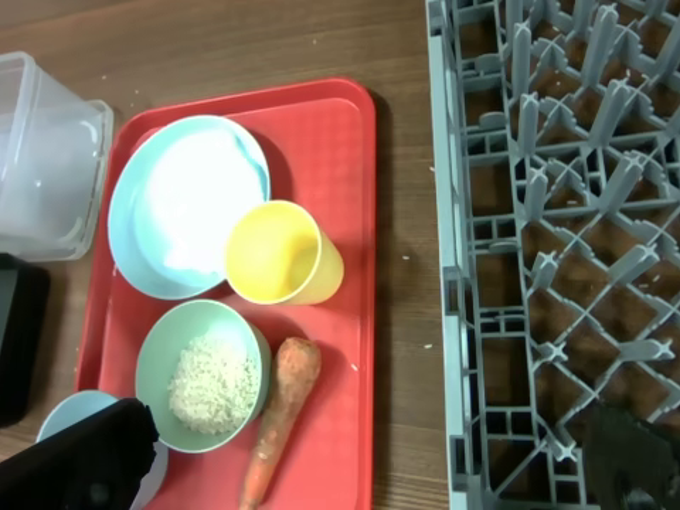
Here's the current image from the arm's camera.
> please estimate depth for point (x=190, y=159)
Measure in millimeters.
That's 482 millimeters.
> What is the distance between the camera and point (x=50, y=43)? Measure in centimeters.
I'd estimate 61 centimeters.
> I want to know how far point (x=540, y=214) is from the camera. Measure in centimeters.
33 centimeters, roughly.
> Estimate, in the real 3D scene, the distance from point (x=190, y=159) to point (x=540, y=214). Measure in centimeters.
About 34 centimeters.
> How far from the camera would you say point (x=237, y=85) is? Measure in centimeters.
49 centimeters or so.
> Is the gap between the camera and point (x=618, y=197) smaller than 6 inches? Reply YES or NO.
NO.
